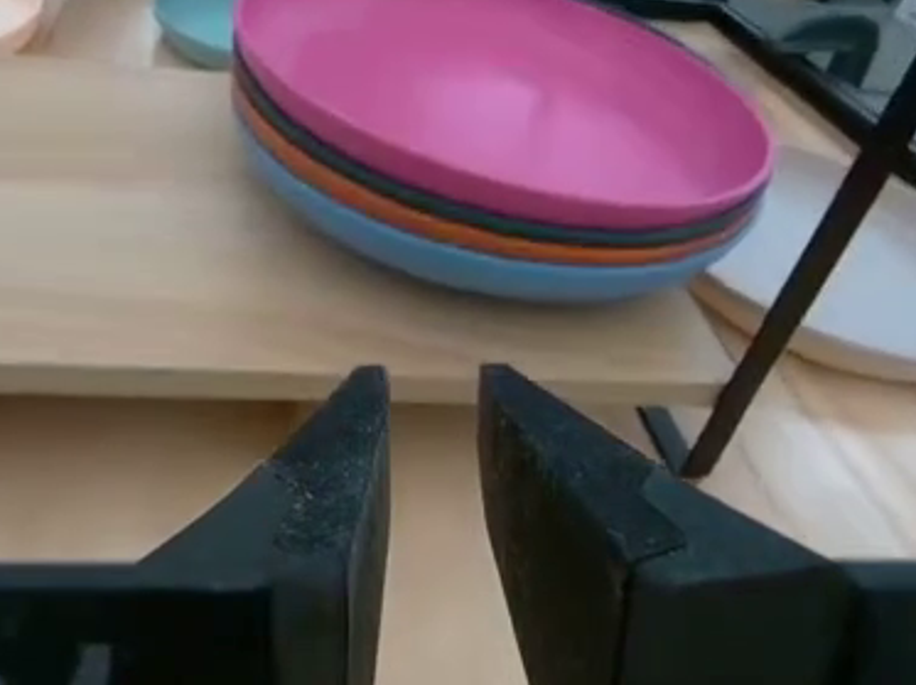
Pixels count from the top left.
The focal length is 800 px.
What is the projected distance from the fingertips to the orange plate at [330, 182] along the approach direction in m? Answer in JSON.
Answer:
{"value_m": 0.126}
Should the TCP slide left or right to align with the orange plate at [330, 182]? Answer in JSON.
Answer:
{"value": "left"}
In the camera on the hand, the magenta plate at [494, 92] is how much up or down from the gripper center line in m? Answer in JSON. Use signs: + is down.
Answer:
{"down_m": -0.002}
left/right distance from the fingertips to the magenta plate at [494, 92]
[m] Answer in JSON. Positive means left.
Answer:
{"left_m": -0.043}
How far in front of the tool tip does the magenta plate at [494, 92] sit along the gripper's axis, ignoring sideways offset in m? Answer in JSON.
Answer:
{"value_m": 0.240}
